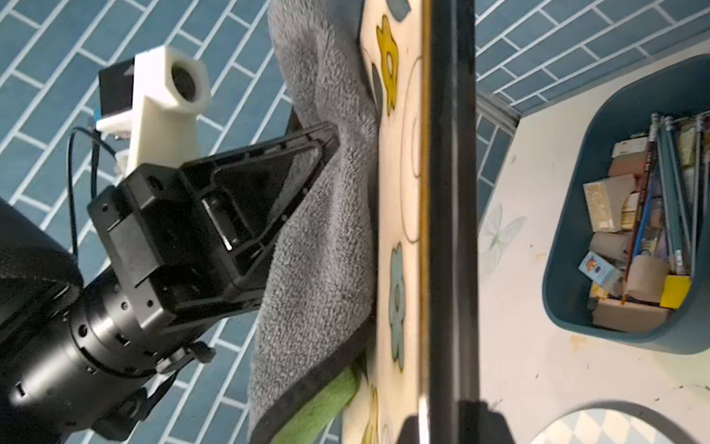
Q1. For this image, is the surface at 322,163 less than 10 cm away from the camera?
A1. nope

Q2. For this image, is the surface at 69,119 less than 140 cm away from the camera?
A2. yep

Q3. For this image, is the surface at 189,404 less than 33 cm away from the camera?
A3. nope

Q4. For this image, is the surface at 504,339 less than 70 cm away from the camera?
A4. yep

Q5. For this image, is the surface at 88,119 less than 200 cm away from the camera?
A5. yep

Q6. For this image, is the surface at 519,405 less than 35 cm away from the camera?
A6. nope

